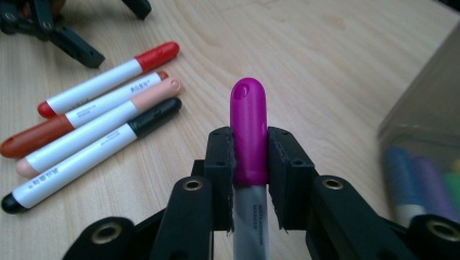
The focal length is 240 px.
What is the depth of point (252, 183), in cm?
9.3
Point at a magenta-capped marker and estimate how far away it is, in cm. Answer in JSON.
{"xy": [247, 104], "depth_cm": 10.7}
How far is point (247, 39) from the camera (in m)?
0.274
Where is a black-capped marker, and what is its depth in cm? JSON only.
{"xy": [47, 183], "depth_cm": 15.3}
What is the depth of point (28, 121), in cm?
19.5
